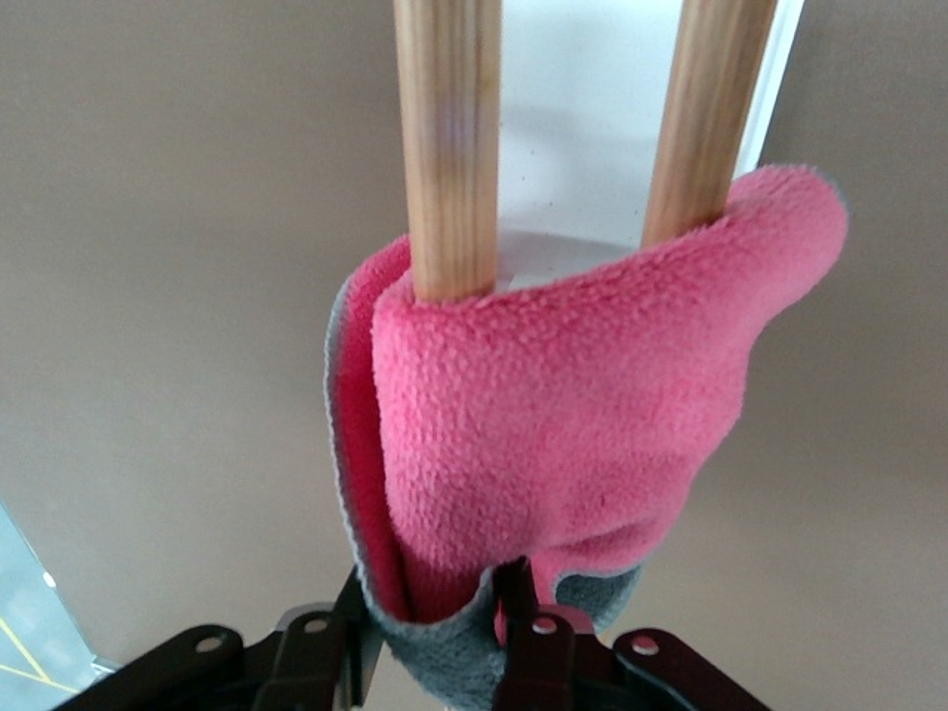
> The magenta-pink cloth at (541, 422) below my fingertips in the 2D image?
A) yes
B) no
B
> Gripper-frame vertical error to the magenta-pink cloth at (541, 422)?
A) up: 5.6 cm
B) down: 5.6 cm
A
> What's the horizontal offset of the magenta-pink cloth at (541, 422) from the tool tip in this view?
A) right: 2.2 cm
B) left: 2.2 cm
A
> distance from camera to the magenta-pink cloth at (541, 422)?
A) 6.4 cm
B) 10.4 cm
B
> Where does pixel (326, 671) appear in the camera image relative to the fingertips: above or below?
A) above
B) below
B
